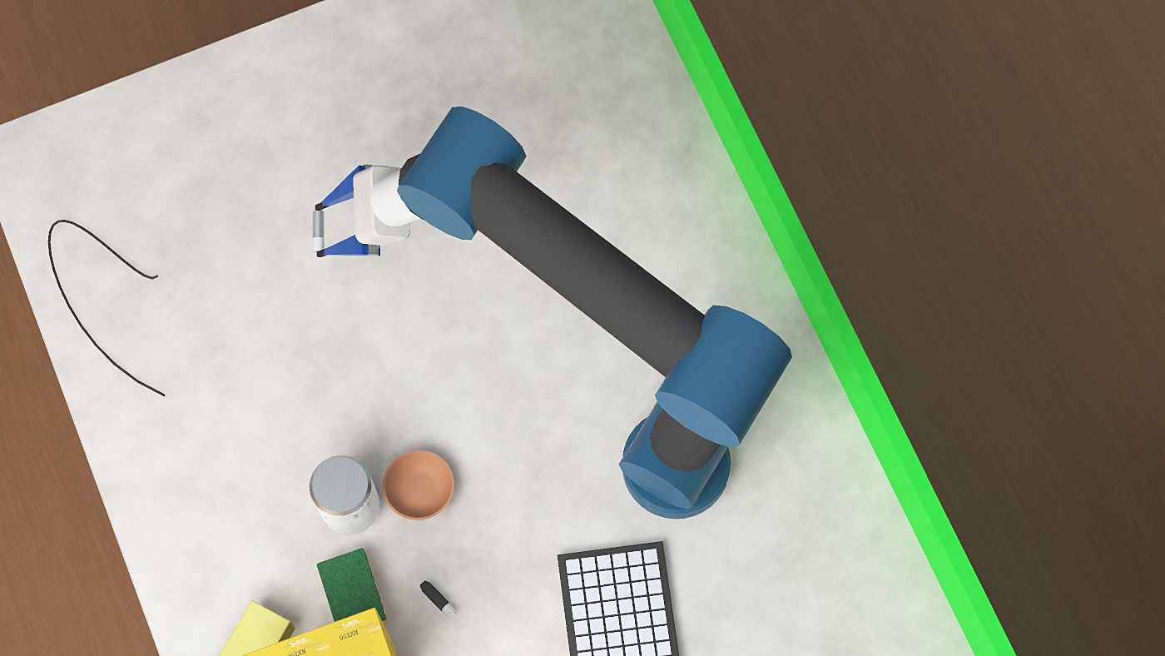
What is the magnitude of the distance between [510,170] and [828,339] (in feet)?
1.75

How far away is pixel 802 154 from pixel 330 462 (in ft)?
4.19

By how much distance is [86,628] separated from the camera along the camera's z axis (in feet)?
10.74

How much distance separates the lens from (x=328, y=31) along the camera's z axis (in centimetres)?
282.9

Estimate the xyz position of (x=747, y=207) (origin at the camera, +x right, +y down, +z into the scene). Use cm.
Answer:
(21.4, -15.6, 274.3)

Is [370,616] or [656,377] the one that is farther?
[656,377]

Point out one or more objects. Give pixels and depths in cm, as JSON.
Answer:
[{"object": "plug", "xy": [438, 598], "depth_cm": 256.9}]

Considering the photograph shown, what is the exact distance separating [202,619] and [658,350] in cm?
73.9

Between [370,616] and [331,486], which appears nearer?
[370,616]

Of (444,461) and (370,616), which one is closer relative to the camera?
(370,616)

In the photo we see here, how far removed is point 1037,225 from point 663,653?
1.27 meters

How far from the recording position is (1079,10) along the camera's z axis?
11.807 ft

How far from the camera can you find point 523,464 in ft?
8.65

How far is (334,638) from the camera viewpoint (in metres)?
2.35

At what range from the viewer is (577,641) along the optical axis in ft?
8.36

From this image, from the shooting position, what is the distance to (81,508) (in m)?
3.33

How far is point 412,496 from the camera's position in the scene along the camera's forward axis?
262.0 centimetres

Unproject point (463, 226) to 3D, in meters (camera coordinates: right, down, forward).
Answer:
(-0.130, -0.112, 2.323)
